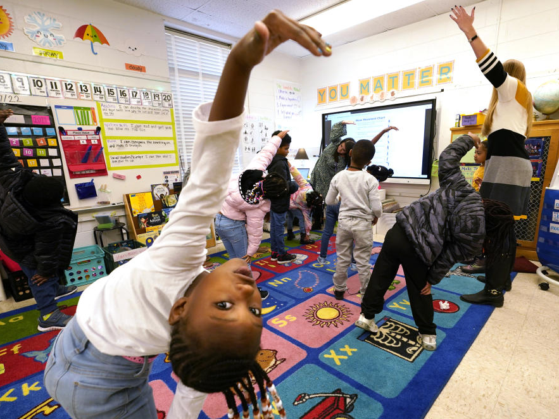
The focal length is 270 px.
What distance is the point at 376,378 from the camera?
1.54m

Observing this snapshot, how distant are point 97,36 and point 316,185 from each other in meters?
2.93

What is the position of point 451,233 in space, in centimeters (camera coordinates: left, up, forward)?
(-95, -13, 154)

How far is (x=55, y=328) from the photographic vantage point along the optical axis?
6.75ft

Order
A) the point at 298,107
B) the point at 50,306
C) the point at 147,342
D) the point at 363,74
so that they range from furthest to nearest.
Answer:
the point at 298,107 > the point at 363,74 > the point at 50,306 > the point at 147,342

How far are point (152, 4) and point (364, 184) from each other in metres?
3.17

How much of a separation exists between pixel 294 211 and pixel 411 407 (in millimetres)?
2868

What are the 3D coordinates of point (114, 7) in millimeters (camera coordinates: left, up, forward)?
(1835, 2244, 3003)

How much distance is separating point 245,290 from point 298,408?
1.11 meters

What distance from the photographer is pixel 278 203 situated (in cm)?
309

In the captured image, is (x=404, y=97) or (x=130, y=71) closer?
(x=130, y=71)

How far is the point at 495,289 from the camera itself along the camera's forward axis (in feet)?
7.38

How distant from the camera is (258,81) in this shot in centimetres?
460

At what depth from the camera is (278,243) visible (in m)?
3.28

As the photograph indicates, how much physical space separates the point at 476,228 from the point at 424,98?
314cm

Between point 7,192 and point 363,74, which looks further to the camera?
point 363,74

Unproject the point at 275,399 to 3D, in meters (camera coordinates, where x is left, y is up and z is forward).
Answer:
(0.01, -0.44, 0.64)

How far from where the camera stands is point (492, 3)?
328 cm

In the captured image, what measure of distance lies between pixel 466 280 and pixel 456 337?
103 cm

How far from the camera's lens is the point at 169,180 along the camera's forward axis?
364 centimetres

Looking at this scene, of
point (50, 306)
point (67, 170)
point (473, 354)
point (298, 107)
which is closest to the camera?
point (473, 354)

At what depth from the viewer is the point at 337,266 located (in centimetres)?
232

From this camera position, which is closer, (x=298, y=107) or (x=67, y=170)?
(x=67, y=170)
